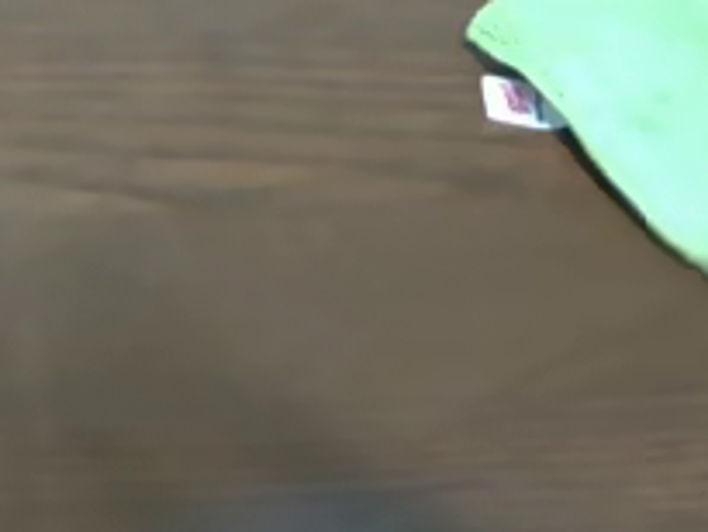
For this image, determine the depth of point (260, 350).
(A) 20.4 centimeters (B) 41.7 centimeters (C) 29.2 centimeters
C
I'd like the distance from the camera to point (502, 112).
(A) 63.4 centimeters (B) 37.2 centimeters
B
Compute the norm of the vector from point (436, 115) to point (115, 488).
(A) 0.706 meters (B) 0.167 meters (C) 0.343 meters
B
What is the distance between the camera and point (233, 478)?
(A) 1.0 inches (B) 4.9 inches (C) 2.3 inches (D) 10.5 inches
D
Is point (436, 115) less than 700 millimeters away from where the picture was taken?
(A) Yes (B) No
A
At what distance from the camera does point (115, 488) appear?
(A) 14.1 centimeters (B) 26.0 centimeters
B
